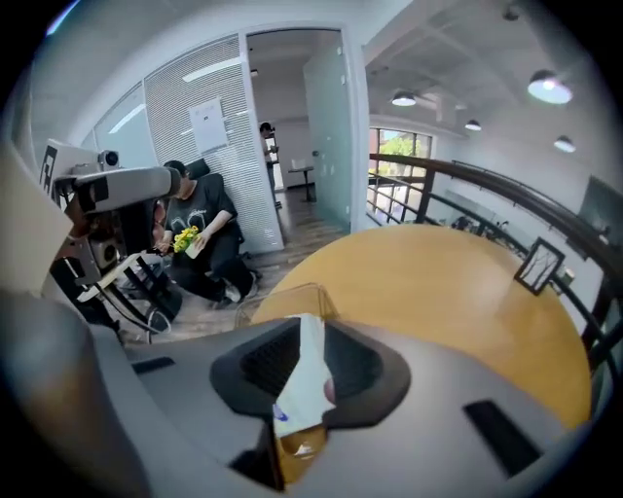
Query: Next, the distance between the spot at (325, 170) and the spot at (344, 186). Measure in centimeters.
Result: 40.5 cm.
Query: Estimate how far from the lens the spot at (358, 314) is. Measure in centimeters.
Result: 22.9 cm.
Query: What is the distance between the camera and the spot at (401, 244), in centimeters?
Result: 35.7 cm.
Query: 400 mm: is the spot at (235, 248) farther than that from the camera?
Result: Yes.
